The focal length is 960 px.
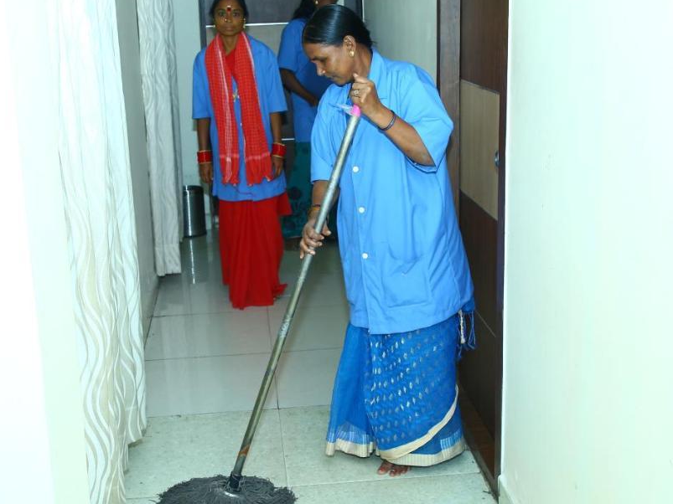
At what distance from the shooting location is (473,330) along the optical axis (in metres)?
3.06

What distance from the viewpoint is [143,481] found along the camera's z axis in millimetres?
2979

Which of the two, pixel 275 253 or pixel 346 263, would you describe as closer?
pixel 346 263

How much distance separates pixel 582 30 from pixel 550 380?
81cm

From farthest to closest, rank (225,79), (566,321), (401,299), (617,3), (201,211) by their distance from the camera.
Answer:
1. (201,211)
2. (225,79)
3. (401,299)
4. (566,321)
5. (617,3)

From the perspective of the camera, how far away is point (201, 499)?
2744mm

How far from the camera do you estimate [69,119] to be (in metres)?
2.29

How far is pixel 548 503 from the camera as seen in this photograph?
7.55 feet

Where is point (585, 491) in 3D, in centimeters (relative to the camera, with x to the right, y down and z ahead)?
(52, 50, 202)

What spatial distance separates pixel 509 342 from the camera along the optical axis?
8.54 ft

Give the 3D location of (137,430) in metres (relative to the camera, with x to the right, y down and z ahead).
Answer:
(-0.65, 0.59, 3.14)

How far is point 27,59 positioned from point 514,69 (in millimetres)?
1358

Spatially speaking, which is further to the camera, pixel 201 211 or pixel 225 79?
pixel 201 211

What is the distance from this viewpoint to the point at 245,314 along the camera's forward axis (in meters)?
4.66

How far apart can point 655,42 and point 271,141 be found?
3.35 m

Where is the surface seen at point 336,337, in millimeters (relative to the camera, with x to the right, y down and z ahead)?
(0, 380, 4250)

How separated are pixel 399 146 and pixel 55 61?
3.08 feet

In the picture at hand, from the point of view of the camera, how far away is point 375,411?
296 cm

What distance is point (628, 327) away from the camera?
173 centimetres

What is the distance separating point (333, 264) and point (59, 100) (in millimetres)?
3284

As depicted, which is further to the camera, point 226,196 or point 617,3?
point 226,196

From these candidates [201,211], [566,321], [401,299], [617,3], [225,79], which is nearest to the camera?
[617,3]

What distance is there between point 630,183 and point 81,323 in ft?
4.49
